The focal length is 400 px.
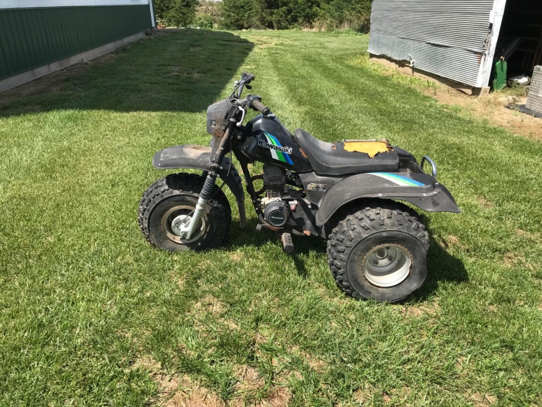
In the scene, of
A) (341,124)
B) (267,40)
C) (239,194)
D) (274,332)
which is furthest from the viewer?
(267,40)

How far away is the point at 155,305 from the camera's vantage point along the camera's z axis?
9.55 ft

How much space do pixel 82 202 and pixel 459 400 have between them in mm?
3848

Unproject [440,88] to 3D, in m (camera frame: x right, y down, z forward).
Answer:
(4.41, -3.00, 10.53)

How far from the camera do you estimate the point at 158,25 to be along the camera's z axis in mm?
32188

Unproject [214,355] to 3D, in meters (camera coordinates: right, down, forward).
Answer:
(-0.35, 0.94, 2.51)

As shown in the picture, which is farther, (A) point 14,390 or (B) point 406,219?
(B) point 406,219

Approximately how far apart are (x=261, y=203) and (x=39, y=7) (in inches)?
414

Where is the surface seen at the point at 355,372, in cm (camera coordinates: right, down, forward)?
(50, 101, 241)

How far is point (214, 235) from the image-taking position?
11.2ft

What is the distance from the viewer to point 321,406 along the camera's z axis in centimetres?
222

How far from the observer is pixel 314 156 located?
2984 millimetres

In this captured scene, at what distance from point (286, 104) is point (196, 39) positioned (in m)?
14.1

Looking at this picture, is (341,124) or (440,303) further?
(341,124)

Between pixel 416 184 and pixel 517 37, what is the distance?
11138mm

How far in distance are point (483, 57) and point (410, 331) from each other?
8.38 m

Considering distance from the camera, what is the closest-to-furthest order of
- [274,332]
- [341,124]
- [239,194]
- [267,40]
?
[274,332] → [239,194] → [341,124] → [267,40]

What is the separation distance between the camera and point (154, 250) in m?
3.46

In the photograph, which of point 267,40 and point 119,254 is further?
point 267,40

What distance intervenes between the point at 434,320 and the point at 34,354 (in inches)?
102

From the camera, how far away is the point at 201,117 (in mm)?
7332

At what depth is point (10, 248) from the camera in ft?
11.4

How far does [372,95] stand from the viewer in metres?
9.76
